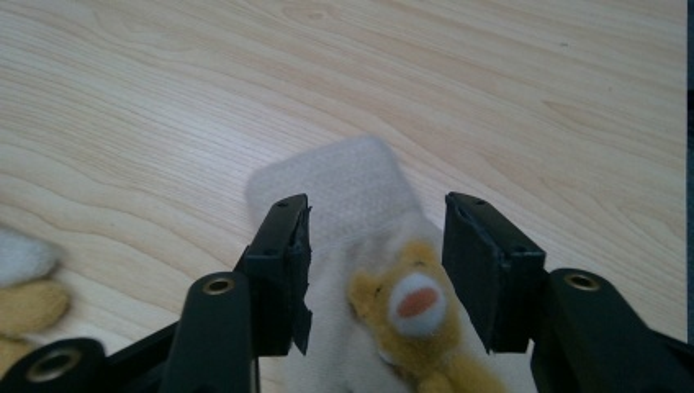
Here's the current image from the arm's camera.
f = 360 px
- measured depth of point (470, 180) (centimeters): 18.8
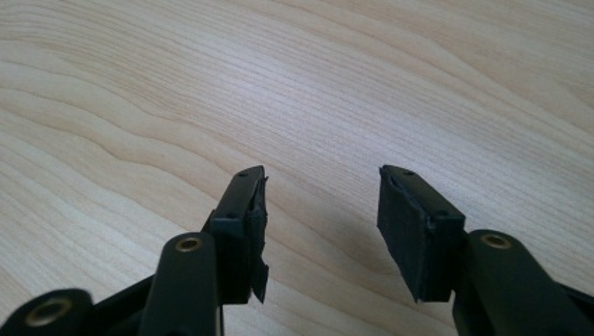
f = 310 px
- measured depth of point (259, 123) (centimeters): 14.9
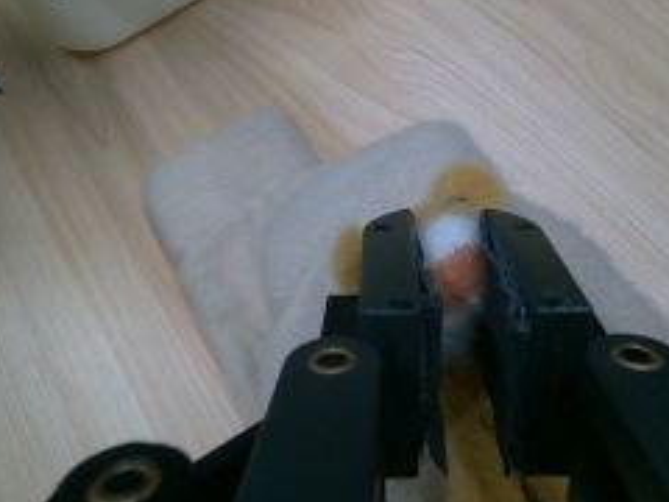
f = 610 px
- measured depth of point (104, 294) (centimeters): 28.6
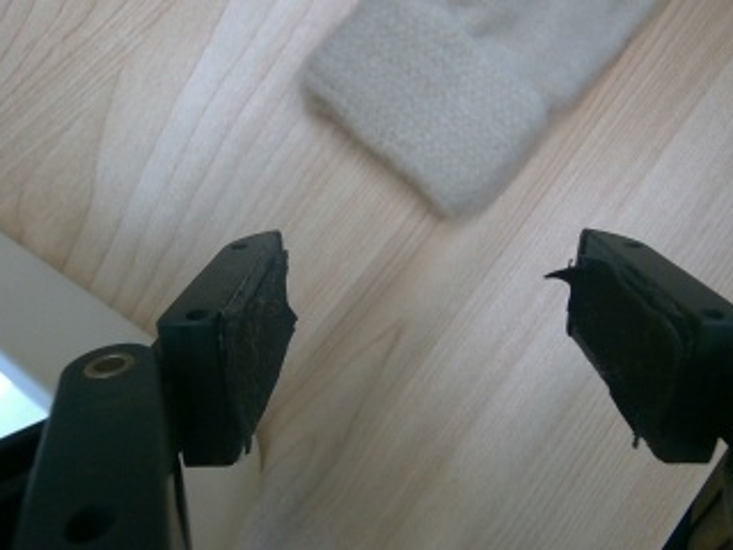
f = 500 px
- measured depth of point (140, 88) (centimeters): 18.2
